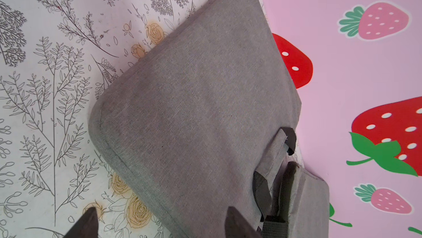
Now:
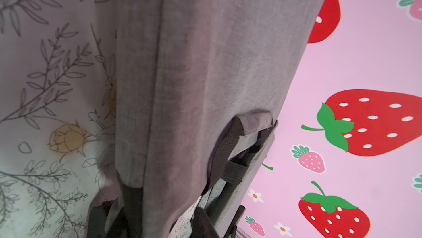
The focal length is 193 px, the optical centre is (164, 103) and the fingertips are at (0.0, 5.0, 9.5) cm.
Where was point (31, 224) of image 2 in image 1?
out of view
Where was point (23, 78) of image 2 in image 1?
[68, 183]
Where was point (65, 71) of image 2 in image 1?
[85, 175]
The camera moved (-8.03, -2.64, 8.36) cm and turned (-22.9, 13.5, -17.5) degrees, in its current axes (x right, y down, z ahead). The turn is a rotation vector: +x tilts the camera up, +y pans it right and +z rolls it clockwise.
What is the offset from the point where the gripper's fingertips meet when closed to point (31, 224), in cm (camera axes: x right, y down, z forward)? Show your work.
In image 1: out of view, so can't triangulate
Depth by eye ≈ 10.7 cm
Right of the camera ≈ -7.4 cm
Down from the camera ≈ 6.3 cm
Offset = (right, down, depth) − fingertips = (-7.4, 6.3, 10.7) − (0.0, 5.0, 9.5) = (-7.4, 1.3, 1.2) cm
Is that point where the fingertips would close? no
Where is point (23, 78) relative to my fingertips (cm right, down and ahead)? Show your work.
In image 1: (68, 183)
Lens distortion: small, but non-square pixels can throw off triangulation
Depth by eye ≈ 7.8 cm
Right of the camera = (x − centre x) × depth / focal length = (23 − 164) × 7.8 / 193 = -5.7 cm
Down from the camera = (y − centre y) × depth / focal length = (78 − 103) × 7.8 / 193 = -1.0 cm
Offset = (right, down, depth) − fingertips = (-5.7, -1.0, 7.8) − (0.0, 5.0, 9.5) = (-5.7, -6.0, -1.7) cm
Is that point where the fingertips would close? no
